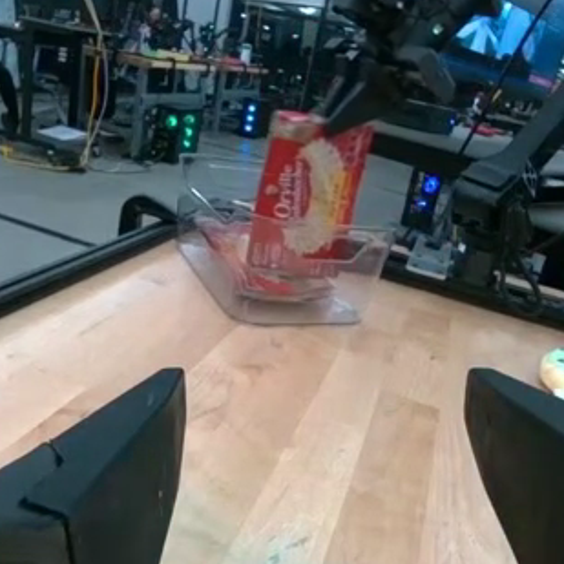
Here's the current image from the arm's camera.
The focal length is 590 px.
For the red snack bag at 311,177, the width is 0.095 m.
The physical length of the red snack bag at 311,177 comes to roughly 0.137 m.
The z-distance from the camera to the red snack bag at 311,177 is 0.552 m.
